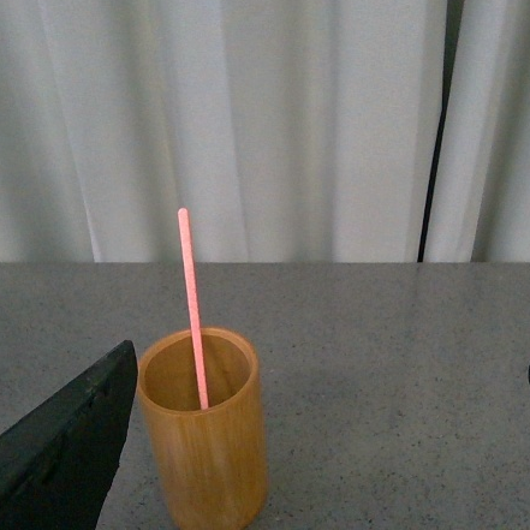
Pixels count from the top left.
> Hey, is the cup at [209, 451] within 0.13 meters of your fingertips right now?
Nope.
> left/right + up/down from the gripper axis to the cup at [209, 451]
Left by 0.053 meters and down by 0.178 meters.
